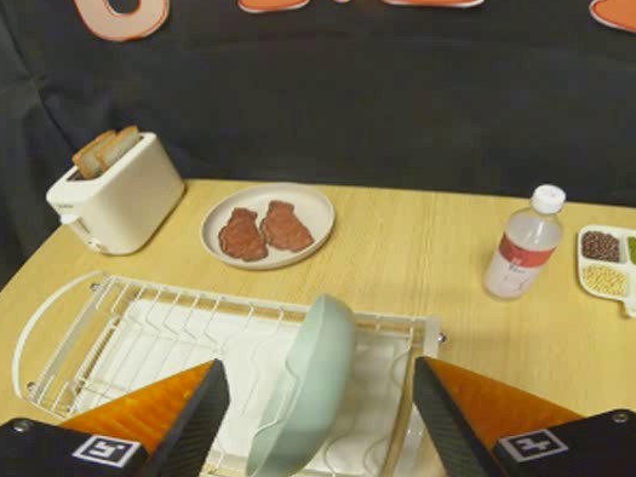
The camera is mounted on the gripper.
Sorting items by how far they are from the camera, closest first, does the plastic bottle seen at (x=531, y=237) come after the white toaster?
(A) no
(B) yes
(A)
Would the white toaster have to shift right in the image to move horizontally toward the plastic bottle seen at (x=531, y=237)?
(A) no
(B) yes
(B)
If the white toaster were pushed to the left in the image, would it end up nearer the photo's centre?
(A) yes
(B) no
(B)
